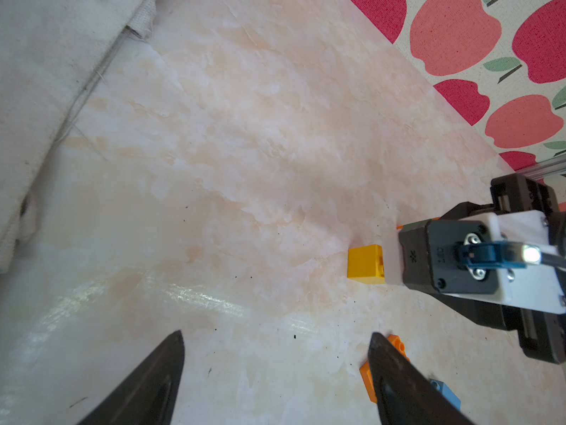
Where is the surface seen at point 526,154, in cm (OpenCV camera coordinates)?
(71.9, -16.2, 72.3)

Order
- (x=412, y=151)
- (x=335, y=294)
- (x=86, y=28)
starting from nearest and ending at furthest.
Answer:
1. (x=86, y=28)
2. (x=335, y=294)
3. (x=412, y=151)

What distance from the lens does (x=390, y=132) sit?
1.307 feet

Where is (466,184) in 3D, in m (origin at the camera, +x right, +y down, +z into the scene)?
(0.389, -0.057, 0.518)

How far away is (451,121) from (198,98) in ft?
1.933

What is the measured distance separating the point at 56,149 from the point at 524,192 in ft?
0.943

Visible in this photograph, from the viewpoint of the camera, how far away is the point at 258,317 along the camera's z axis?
0.204m

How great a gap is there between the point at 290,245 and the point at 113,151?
0.167m

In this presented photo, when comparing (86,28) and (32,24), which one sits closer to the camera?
(32,24)

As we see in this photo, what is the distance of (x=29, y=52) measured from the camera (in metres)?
0.144

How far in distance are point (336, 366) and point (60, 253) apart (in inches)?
9.44

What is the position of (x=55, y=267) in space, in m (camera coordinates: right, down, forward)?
(-0.140, 0.031, 0.142)

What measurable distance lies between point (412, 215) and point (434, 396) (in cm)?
34.9

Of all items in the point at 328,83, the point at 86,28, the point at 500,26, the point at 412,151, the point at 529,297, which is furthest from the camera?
the point at 500,26

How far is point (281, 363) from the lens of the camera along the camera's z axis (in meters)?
0.205

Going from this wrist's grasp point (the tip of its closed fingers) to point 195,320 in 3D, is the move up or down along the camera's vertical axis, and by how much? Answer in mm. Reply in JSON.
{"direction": "down", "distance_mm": 27}

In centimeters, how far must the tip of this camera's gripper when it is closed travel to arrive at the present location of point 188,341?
10.7

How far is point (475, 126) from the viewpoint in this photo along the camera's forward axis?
0.676 metres

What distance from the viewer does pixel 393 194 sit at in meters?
0.360

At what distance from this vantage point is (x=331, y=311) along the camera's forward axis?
24.7cm

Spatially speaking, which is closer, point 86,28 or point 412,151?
point 86,28

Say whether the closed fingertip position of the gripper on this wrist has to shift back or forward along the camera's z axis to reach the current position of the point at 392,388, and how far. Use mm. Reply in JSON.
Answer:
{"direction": "back", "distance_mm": 17}

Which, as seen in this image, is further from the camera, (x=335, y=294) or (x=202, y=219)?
(x=335, y=294)

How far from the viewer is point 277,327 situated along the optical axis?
210 millimetres

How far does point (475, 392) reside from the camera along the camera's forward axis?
34.6 centimetres

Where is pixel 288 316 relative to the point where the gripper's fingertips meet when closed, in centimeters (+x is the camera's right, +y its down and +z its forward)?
(0.7, 4.0, 12.3)

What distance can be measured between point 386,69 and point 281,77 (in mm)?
272
